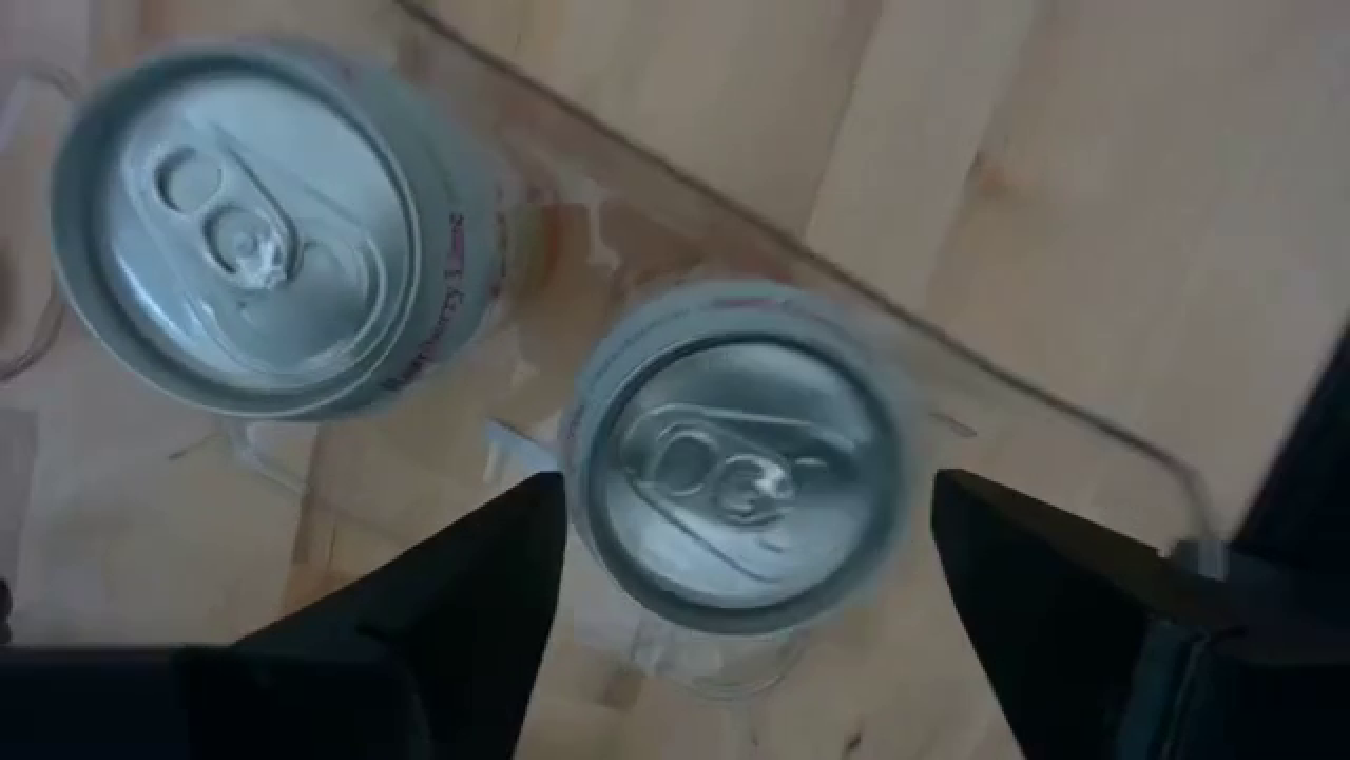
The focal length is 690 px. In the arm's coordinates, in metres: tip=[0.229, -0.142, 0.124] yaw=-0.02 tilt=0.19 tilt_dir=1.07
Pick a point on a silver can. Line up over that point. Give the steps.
Silver can: at (737, 459)
Where the gripper would land: (735, 490)
Offset right in the image ≈ 0.000 m
Offset up in the image ≈ 0.006 m
Image right, in the arm's axes = (cos(yaw), sin(yaw)) = (cos(-0.02), sin(-0.02)) = (1.000, -0.020)
Image up, in the arm's axes = (-sin(yaw), cos(yaw)) = (0.020, 1.000)
Move = offset right × image right + offset up × image up = 0.000 × (1.000, -0.020) + 0.006 × (0.020, 1.000) = (0.000, 0.006) m
Target = tip + move = (0.229, -0.142) + (0.000, 0.006) = (0.229, -0.136) m
Length of the move = √(0.000² + 0.006²) = 0.006 m
Lined up to begin with (within 0.02 m)? 0.006 < 0.02, so yes
